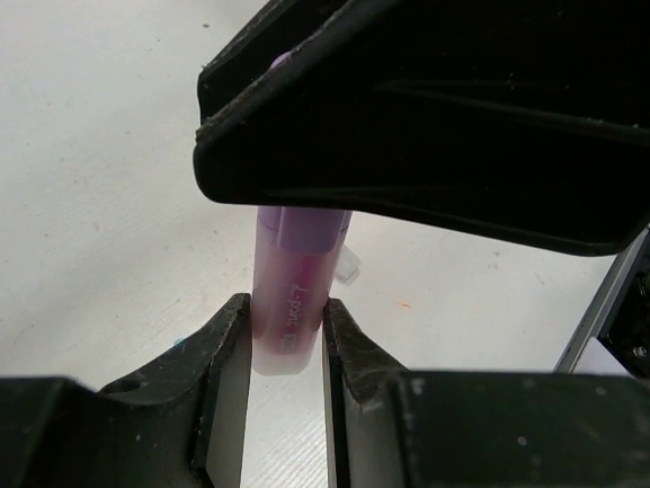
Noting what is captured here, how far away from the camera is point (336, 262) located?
124 millimetres

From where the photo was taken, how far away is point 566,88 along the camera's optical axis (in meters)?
0.076

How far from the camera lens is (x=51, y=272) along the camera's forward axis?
298 mm

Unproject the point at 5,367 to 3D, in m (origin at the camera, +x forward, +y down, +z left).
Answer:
(0.264, 0.078, 0.201)

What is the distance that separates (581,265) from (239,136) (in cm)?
50.5

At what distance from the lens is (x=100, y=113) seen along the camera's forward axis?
1.203ft

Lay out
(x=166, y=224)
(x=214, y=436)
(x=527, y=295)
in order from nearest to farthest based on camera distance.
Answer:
(x=214, y=436) < (x=166, y=224) < (x=527, y=295)

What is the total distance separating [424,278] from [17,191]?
33.8 cm

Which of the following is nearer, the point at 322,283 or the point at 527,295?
the point at 322,283

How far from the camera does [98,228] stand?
1.061ft

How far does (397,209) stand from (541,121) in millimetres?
30

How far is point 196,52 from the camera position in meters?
0.434

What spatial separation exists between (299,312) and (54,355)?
0.751 feet

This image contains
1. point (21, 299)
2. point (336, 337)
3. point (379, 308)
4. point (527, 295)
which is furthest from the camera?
point (527, 295)

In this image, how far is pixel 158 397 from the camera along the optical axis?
2.51 inches

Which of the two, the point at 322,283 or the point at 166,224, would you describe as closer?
the point at 322,283

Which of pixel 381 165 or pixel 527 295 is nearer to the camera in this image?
pixel 381 165

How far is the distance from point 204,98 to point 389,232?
1.067 feet

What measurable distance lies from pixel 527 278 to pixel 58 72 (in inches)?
18.77

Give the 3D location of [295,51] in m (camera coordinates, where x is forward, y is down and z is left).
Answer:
(0.076, -0.033, 0.005)

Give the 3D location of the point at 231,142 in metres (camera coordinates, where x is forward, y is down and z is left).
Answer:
(0.081, -0.019, 0.017)

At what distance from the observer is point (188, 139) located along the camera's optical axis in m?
0.386

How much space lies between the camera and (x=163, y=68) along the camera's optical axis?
41.1 cm
